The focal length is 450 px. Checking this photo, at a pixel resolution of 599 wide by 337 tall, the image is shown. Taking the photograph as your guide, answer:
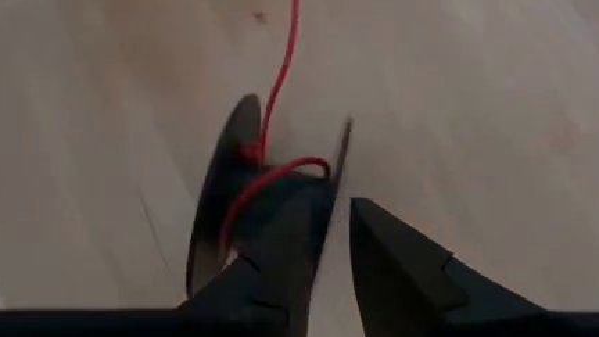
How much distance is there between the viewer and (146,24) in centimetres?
18.5

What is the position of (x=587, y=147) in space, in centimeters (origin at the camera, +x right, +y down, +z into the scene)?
(11.0, -0.8, 17.4)

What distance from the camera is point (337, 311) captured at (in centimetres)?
17.2

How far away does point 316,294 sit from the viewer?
172mm

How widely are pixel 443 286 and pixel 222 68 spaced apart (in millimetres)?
140

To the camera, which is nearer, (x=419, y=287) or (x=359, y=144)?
(x=419, y=287)

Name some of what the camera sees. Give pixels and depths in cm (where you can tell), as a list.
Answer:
- thin red wire [291,40]
- flange [337,168]: 17.4 cm
- spool [254,187]

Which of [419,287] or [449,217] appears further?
[449,217]

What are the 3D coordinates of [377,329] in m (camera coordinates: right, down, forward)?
(0.014, 0.029, 0.084)

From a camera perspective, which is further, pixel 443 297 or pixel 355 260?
pixel 355 260

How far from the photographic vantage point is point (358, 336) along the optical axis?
171 millimetres

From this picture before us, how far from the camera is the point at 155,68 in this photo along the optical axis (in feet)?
0.599

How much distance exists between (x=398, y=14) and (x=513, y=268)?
0.107 meters

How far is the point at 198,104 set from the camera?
0.181 metres

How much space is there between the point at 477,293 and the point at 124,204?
0.148 m

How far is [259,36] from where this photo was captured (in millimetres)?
182

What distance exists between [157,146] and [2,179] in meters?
0.066

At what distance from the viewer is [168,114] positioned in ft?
0.593
